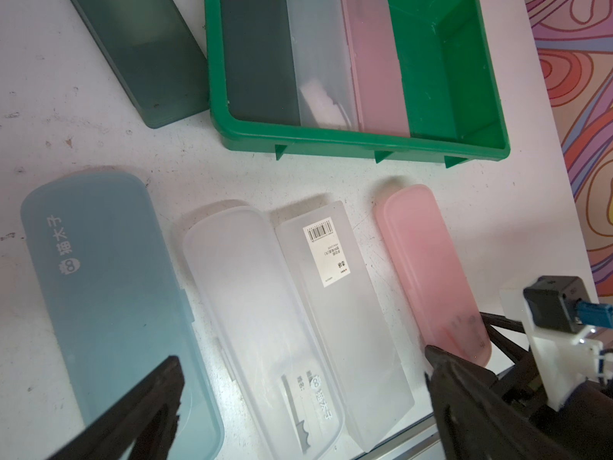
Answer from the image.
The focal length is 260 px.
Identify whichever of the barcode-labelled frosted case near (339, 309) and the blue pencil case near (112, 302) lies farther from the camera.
barcode-labelled frosted case
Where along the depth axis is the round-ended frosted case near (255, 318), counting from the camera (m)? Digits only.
0.219
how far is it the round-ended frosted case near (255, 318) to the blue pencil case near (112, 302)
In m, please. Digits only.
0.103
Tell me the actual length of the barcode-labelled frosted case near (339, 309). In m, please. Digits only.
0.210
